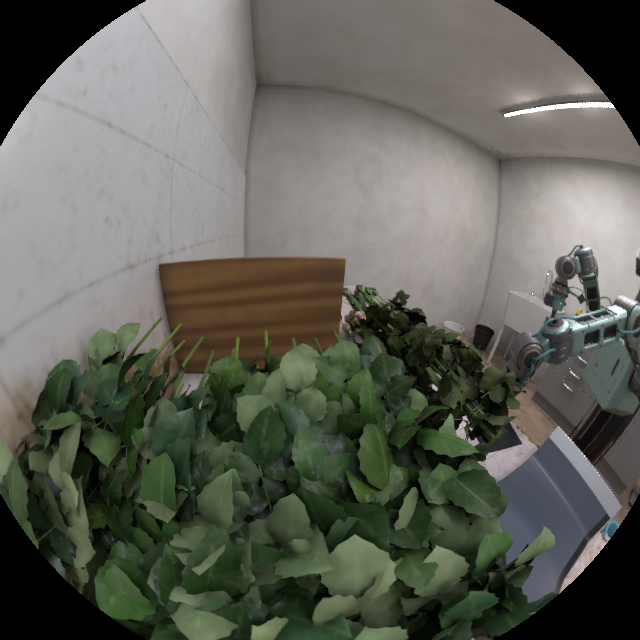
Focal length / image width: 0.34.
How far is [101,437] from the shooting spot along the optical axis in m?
0.10

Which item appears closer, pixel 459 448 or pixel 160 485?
pixel 160 485

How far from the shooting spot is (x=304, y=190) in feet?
5.36

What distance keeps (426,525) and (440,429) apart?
3.92 inches

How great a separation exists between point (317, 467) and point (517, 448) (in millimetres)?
517

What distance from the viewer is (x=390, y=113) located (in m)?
1.39

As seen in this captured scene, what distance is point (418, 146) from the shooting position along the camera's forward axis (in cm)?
157.3

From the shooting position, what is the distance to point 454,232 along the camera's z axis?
2035 millimetres

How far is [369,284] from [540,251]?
85.10 inches

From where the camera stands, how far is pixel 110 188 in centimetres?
18.4

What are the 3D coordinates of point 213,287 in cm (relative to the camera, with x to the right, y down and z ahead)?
(-23.6, -7.2, 44.3)

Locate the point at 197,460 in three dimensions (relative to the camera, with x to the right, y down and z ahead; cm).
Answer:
(-10.6, 12.1, 14.1)

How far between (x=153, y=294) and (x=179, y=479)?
0.41m

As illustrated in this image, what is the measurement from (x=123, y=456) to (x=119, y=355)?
132mm

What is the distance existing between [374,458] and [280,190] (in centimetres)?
191.4

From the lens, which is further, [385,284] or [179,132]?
[385,284]

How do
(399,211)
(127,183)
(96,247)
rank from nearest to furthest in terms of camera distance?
(96,247)
(127,183)
(399,211)

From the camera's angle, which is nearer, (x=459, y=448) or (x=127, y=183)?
(x=459, y=448)

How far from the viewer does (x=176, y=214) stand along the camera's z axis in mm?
452

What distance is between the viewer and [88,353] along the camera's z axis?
162mm

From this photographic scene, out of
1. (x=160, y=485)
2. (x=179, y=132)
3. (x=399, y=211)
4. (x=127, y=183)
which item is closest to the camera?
(x=160, y=485)

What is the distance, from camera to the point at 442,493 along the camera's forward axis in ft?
0.36

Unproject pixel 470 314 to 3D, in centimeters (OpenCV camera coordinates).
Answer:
(211.3, -7.7, 257.8)
